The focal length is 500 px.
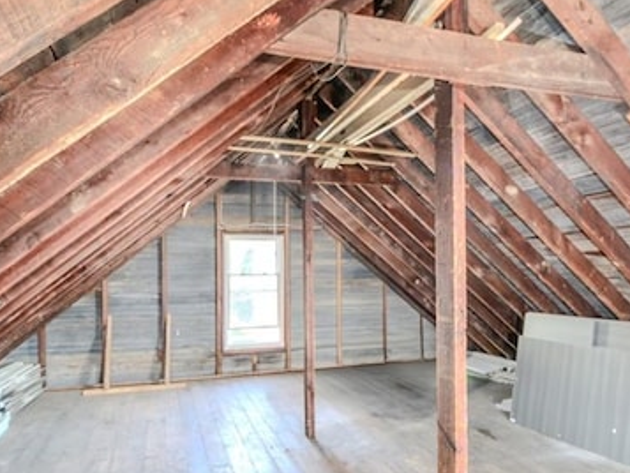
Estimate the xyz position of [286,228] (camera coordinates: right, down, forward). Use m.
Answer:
(-0.36, -0.09, 7.16)

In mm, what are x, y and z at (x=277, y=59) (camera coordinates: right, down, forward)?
(-140, -724, 2158)

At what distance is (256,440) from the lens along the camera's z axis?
4200 millimetres

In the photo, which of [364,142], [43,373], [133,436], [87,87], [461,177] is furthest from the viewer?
[43,373]

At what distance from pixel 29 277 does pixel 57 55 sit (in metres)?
1.95

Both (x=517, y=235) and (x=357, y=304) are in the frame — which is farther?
(x=357, y=304)

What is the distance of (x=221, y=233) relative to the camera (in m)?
6.89

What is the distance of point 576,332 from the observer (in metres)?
4.10

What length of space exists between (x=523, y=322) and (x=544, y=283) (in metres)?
0.95

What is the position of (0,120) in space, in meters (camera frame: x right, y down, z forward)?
(-0.62, -0.22, 1.08)

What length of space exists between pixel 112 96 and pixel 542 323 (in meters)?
4.34

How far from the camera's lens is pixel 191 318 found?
6748 millimetres

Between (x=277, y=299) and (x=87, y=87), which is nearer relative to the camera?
(x=87, y=87)

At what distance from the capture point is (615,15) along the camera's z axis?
6.62 feet

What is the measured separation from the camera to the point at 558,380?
410 cm

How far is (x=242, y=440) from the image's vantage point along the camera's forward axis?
4216mm

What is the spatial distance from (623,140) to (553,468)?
7.64ft

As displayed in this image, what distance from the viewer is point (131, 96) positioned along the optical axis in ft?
3.54

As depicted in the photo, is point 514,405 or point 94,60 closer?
point 94,60

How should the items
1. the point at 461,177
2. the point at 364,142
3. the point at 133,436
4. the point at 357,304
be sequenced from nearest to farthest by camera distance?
the point at 461,177
the point at 364,142
the point at 133,436
the point at 357,304

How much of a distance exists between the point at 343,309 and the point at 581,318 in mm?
3742

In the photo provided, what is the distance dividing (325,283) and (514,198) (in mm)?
4130

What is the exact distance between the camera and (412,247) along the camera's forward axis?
5561 millimetres
